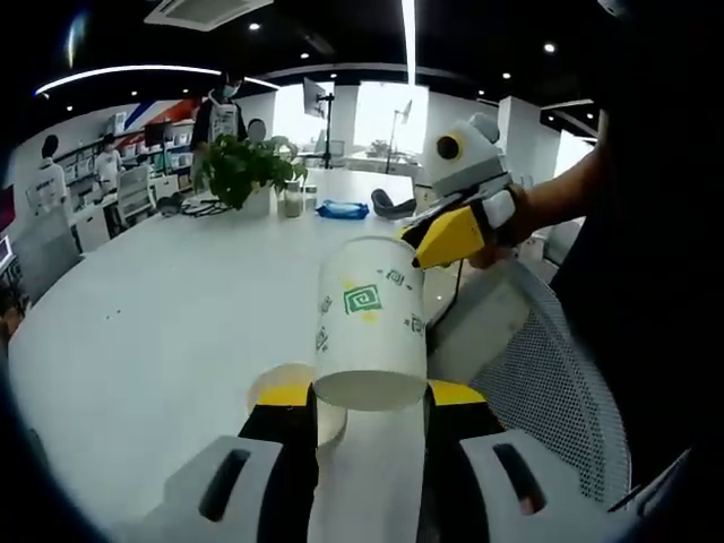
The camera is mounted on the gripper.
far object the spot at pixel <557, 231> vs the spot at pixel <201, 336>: spot at pixel <557, 231>
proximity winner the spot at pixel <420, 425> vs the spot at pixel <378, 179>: spot at pixel <420, 425>
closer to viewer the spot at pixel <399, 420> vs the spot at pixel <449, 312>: spot at pixel <399, 420>
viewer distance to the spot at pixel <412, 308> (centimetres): 11.2
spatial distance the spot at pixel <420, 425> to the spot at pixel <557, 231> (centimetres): 188.4
